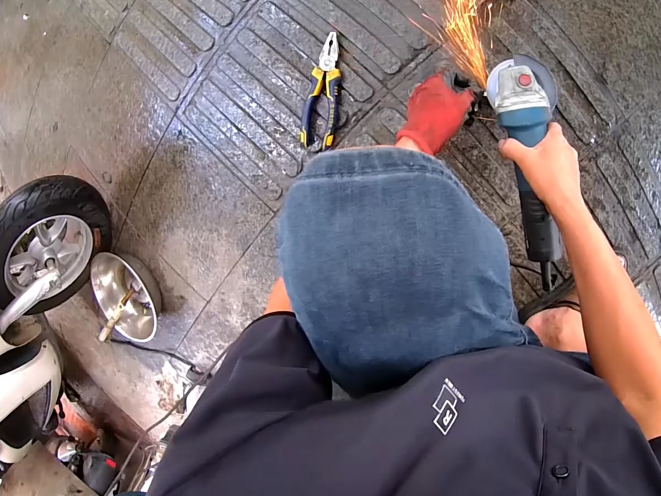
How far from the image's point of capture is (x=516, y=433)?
0.180 m

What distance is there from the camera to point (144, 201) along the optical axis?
27.75 inches

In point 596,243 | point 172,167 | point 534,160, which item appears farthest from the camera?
point 172,167

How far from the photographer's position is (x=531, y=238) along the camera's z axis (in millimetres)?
388

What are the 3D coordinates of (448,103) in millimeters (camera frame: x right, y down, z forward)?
(134, -174, 365)

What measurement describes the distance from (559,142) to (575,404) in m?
0.301

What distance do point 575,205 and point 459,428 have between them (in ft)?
0.876

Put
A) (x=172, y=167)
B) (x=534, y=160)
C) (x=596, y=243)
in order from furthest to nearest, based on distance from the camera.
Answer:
(x=172, y=167) → (x=534, y=160) → (x=596, y=243)

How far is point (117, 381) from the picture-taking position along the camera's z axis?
1.007 metres

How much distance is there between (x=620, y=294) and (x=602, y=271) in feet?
0.105

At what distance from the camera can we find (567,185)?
30.6cm

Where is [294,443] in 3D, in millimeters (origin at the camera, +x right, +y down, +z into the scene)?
(-22, 96, 150)

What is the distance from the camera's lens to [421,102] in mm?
383

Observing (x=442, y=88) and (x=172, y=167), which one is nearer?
(x=442, y=88)

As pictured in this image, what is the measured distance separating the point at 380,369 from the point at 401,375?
0.015 metres

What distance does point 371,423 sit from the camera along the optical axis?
15.6 centimetres

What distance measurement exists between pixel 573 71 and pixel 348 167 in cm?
50.4

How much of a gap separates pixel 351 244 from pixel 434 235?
0.123 ft

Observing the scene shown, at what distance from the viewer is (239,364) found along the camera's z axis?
23.1 centimetres

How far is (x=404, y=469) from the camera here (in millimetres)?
151

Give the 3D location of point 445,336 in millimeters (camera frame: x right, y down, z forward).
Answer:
(65, 51, 183)

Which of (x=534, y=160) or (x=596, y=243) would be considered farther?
(x=534, y=160)
